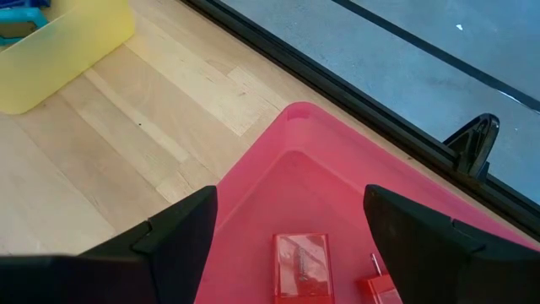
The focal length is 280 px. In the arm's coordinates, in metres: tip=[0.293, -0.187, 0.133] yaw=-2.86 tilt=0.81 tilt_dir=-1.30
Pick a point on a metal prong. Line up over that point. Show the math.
Metal prong: at (380, 274)
Going straight down, the gripper lands at: (280, 241)
Offset right in the image ≈ 0.087 m
Offset up in the image ≈ -0.023 m
Image right, in the arm's axes = (cos(yaw), sin(yaw)) = (cos(-2.86), sin(-2.86)) = (-0.961, -0.278)
Image up, in the arm's axes = (-sin(yaw), cos(yaw)) = (0.278, -0.961)
Move = offset right × image right + offset up × image up = 0.087 × (-0.961, -0.278) + (-0.023) × (0.278, -0.961) = (-0.090, -0.002) m
Target = tip + move = (0.293, -0.187) + (-0.090, -0.002) = (0.203, -0.189) m
Distance to move = √((-0.090)² + (-0.002)²) = 0.090 m
Lined up already (within 0.02 m)? 0.090 ≥ 0.02, so no
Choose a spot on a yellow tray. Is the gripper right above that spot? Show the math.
Yellow tray: at (90, 26)
Going straight down, the gripper lands at: (280, 241)
Offset right in the image ≈ -0.196 m
Offset up in the image ≈ 0.211 m
Image right, in the arm's axes = (cos(yaw), sin(yaw)) = (cos(-2.86), sin(-2.86)) = (-0.961, -0.278)
Image up, in the arm's axes = (-sin(yaw), cos(yaw)) = (0.278, -0.961)
Move = offset right × image right + offset up × image up = -0.196 × (-0.961, -0.278) + 0.211 × (0.278, -0.961) = (0.247, -0.148) m
Target = tip + move = (0.293, -0.187) + (0.247, -0.148) = (0.540, -0.335) m
Distance to move = √(0.247² + (-0.148)²) = 0.288 m
Lined up (within 0.02 m)? 0.288 ≥ 0.02, so no
